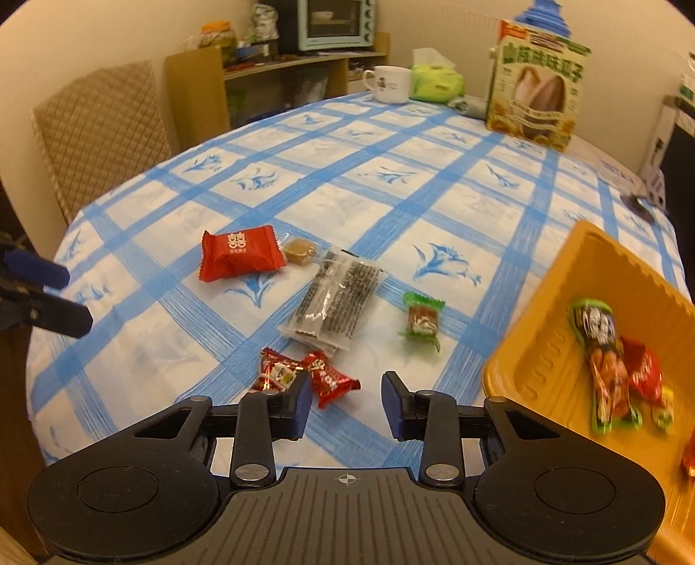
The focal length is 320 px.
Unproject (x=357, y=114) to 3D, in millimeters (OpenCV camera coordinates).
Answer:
(21, -365, 563)

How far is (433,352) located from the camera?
0.700ft

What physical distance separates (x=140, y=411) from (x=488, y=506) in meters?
0.21

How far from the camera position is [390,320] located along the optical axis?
0.23 metres

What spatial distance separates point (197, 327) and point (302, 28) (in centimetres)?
126.7

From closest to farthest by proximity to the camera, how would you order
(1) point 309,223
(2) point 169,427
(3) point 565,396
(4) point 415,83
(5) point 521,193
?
(2) point 169,427
(3) point 565,396
(1) point 309,223
(5) point 521,193
(4) point 415,83

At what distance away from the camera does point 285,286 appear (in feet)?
0.82

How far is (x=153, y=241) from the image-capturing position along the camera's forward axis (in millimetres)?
291

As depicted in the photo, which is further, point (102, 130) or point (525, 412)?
point (102, 130)

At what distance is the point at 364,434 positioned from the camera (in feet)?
0.58

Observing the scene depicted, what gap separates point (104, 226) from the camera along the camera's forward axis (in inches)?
12.46

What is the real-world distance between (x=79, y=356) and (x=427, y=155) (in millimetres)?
482

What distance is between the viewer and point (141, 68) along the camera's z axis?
671mm

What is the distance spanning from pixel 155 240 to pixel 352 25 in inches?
55.85

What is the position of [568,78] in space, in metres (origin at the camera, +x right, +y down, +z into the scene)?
(0.429, -0.428, 0.405)

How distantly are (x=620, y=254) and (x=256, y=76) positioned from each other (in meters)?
1.55

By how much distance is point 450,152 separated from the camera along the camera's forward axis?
445 mm

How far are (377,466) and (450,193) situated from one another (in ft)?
1.02

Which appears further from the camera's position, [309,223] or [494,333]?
[309,223]

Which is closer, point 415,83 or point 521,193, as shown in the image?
point 521,193

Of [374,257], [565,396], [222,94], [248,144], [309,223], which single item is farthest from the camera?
[222,94]

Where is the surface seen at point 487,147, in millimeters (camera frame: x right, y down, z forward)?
(243, -264, 481)

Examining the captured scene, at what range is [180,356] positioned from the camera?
20.5cm
